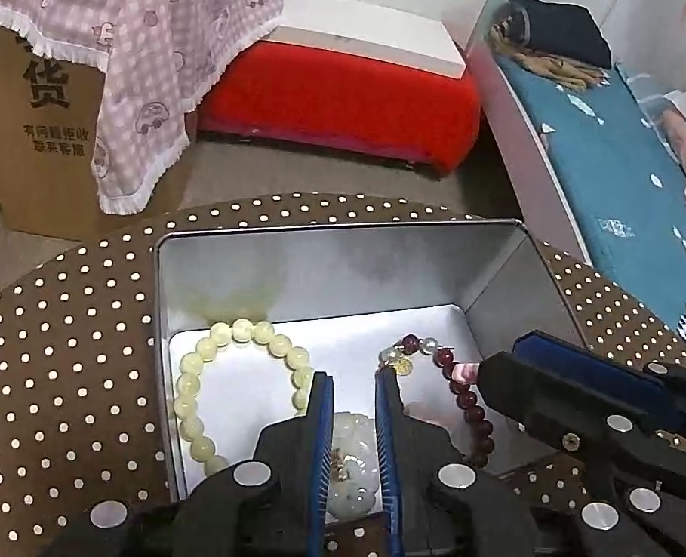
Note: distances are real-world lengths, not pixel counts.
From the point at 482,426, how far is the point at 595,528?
0.465 ft

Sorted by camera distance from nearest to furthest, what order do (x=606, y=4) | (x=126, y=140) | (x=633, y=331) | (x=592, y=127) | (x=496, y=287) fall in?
(x=496, y=287) → (x=633, y=331) → (x=126, y=140) → (x=592, y=127) → (x=606, y=4)

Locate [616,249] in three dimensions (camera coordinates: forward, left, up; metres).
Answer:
(0.779, -0.518, 0.053)

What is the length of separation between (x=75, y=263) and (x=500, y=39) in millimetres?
1316

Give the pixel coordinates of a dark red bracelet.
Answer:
(461, 390)

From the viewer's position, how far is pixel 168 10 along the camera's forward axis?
56.4 cm

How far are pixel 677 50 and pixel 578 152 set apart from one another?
37.70 inches

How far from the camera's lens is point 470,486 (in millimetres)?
75

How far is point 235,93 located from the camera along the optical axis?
1.126m

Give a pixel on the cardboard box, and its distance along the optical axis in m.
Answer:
[53, 118], 0.726 m

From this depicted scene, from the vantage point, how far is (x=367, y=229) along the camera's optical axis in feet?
0.527

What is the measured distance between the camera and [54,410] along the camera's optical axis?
0.160m

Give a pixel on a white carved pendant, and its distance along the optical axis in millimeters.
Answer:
(352, 462), 169 millimeters

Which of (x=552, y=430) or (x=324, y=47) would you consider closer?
(x=552, y=430)

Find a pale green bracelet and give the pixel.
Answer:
[235, 390]

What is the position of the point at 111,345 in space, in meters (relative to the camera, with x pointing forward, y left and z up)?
(0.184, 0.100, -0.029)

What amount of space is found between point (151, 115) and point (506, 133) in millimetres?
864

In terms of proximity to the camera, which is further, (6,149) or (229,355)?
(6,149)

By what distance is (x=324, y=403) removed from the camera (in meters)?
0.108

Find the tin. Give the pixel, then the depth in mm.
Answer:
(325, 247), 164 mm

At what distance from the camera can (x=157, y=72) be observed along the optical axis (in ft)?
1.959

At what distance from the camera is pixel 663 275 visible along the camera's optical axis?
0.780 metres
